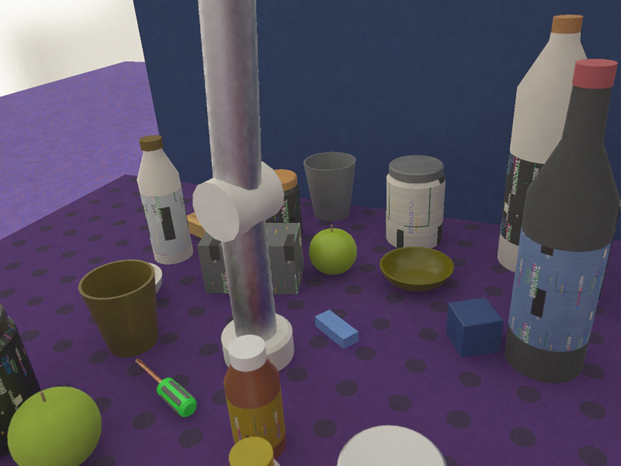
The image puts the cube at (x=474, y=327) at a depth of 55.6 centimetres.
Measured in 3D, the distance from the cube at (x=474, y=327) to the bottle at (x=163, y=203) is 43.8 centimetres.
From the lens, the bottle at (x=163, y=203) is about 74.2 centimetres away.
